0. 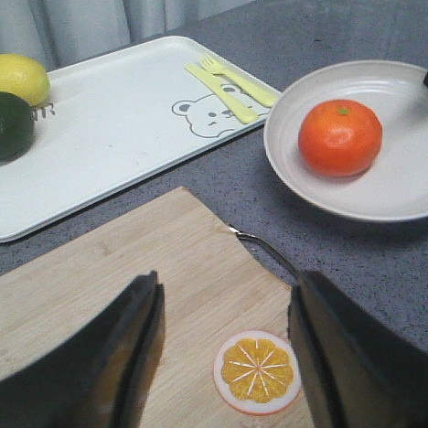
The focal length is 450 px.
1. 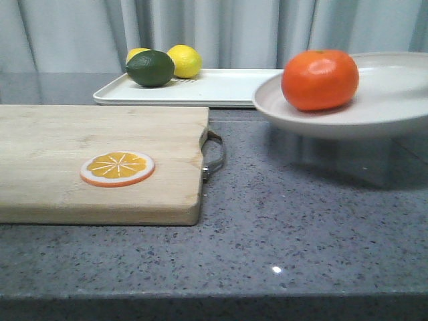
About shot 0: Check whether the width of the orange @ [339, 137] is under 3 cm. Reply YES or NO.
NO

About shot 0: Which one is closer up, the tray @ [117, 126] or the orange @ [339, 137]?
The orange

